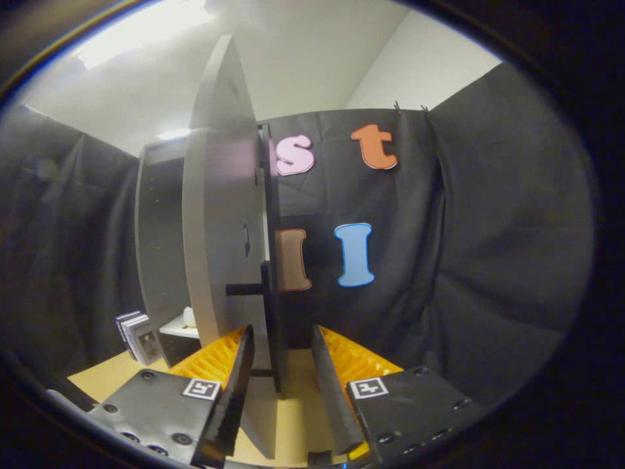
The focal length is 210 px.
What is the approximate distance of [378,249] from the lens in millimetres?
890

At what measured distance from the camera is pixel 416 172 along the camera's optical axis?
2.680ft

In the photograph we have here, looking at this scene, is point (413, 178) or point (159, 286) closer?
point (159, 286)

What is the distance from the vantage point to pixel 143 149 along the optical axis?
0.439 meters

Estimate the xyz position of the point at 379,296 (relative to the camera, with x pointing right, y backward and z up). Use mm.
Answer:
(304, -887, -313)

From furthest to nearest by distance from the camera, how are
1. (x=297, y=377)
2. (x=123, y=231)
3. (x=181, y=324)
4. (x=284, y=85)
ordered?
1. (x=284, y=85)
2. (x=123, y=231)
3. (x=297, y=377)
4. (x=181, y=324)

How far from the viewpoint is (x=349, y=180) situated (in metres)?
0.891

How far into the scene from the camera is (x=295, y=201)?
0.922 meters

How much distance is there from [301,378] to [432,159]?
1.168 meters

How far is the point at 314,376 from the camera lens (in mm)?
645

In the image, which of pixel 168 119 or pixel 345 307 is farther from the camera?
pixel 168 119

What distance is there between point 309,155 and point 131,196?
41.82 inches

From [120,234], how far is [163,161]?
0.724m

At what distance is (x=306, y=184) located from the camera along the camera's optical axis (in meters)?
0.912

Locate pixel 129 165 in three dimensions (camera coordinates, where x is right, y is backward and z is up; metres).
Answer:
(-1.100, -0.885, 0.513)

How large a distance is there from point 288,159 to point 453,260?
876 millimetres

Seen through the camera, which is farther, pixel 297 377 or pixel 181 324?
pixel 297 377

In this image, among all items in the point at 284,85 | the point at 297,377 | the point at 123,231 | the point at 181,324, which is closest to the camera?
the point at 181,324

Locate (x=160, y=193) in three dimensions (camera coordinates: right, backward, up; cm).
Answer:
(-47.1, -53.6, 15.5)

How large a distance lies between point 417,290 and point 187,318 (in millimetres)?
912

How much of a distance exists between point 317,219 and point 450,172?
25.73 inches

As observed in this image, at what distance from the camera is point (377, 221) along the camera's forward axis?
34.70 inches

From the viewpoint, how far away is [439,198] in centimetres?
81.4
